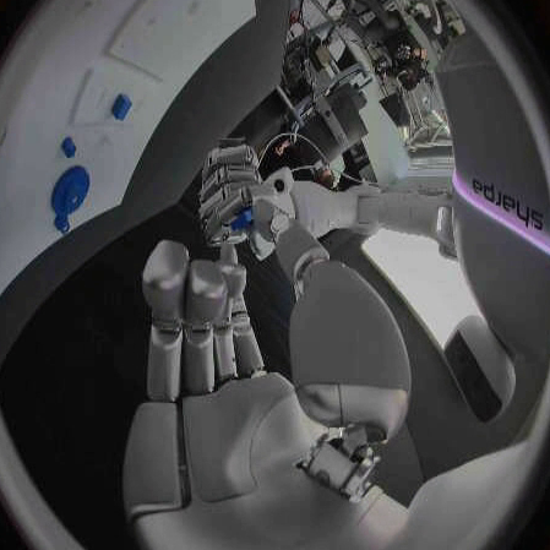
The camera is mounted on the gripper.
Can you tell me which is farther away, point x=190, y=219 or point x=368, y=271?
Point x=368, y=271
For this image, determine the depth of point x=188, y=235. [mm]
1194 millimeters
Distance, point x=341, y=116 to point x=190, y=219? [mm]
1407 millimeters
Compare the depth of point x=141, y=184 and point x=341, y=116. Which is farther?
Point x=341, y=116
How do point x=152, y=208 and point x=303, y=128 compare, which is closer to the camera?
Point x=152, y=208
